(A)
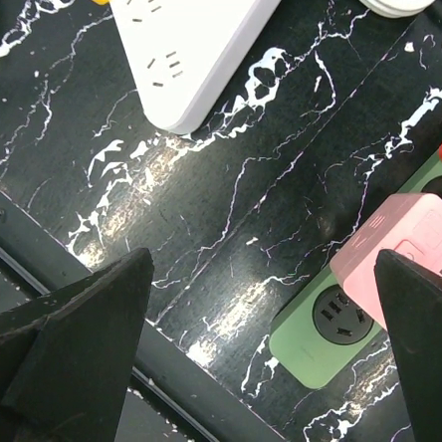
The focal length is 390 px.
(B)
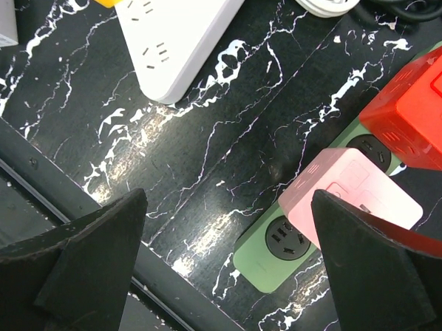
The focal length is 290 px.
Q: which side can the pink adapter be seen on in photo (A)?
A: Right.
